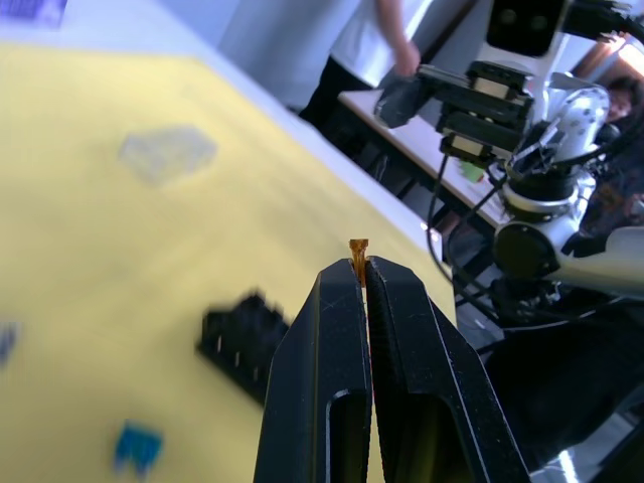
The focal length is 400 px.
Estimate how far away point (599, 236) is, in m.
0.359
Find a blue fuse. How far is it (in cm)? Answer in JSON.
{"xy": [139, 445], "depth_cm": 17.6}
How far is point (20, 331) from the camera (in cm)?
18.5
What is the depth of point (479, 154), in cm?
24.2
